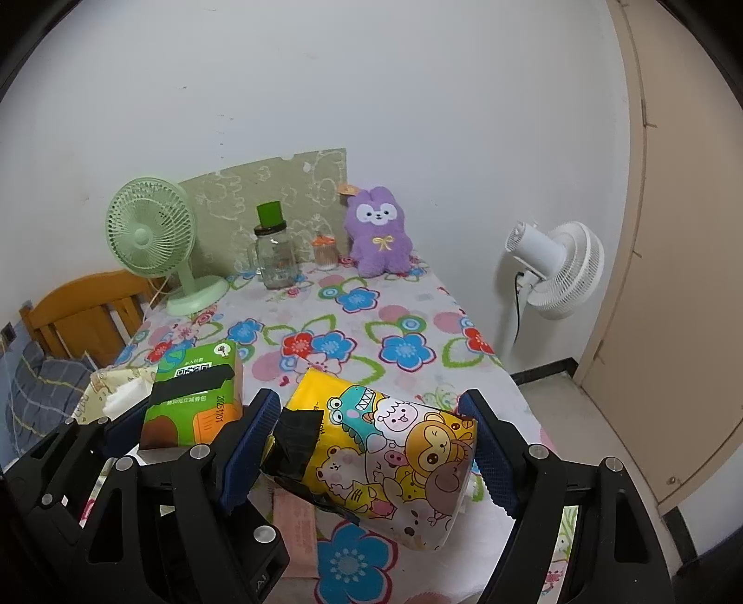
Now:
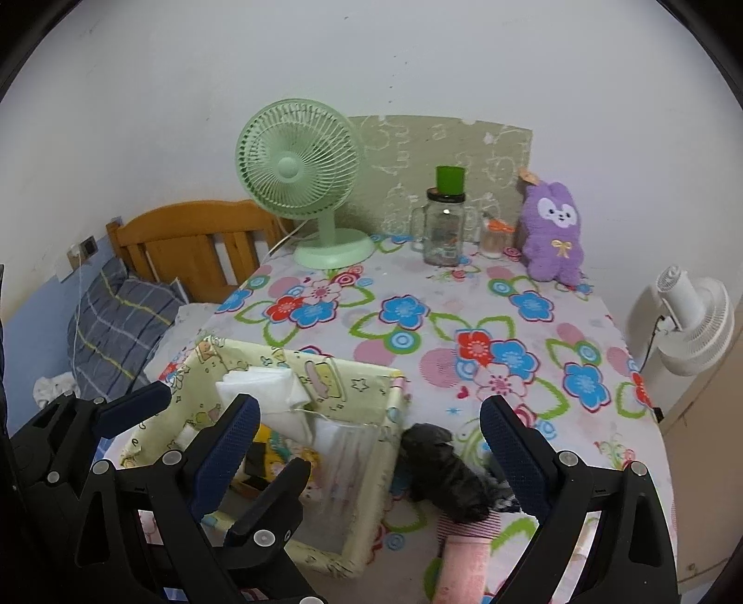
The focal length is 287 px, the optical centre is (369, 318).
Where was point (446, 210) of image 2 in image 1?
[272, 240]
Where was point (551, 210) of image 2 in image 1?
[369, 213]
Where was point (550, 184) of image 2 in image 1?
[370, 191]
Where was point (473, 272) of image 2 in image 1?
[306, 286]
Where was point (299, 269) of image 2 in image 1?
[170, 319]
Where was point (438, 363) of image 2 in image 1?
[266, 364]
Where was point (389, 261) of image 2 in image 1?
[238, 295]
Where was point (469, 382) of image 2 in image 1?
[290, 372]
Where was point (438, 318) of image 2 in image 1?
[270, 331]
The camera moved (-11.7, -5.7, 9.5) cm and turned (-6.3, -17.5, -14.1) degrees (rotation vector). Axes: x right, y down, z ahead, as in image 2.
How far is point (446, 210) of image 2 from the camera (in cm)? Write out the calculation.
Same point in image 1: (272, 240)
Lens distortion: too large to triangulate
Estimated depth ~ 46.1 cm
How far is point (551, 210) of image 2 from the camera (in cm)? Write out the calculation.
Same point in image 1: (369, 213)
Lens distortion: too large to triangulate
Estimated depth ~ 44.8 cm
